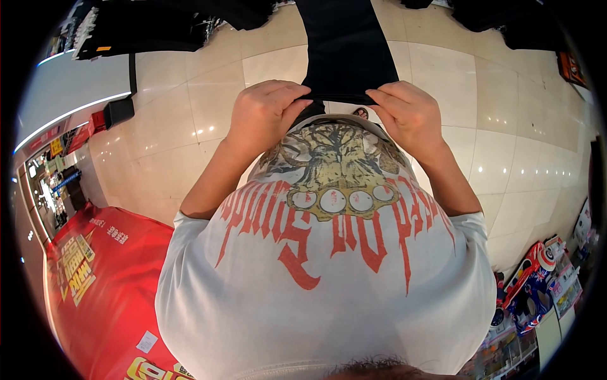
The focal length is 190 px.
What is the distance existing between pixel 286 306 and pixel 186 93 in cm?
199.7

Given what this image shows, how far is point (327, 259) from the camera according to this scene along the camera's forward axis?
0.475 ft

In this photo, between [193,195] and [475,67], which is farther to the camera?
[475,67]

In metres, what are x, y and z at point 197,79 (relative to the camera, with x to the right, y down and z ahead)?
(-1.032, -0.977, 1.369)

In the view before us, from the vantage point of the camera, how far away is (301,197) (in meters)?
0.209

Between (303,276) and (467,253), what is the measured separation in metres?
0.192

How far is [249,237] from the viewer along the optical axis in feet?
0.543

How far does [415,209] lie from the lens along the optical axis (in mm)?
184

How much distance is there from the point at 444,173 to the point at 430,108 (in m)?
0.103

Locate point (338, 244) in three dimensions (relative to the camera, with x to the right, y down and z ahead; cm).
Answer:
(2.4, 5.0, 15.6)

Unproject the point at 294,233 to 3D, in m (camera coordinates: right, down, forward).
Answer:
(-0.012, 0.042, 0.165)

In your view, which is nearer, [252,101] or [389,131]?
[252,101]

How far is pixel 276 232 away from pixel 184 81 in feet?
6.573

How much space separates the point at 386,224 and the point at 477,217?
0.823ft

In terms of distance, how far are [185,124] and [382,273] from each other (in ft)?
6.612

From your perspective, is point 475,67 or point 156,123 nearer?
point 475,67

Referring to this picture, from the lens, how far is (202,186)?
0.291 meters

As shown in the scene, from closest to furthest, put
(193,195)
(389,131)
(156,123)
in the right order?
(389,131) < (193,195) < (156,123)

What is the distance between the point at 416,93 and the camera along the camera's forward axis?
0.203 m

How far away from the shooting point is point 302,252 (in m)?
0.150

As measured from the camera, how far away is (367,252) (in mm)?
147

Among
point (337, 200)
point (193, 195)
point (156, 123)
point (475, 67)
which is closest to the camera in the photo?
point (337, 200)

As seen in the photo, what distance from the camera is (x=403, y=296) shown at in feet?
0.388
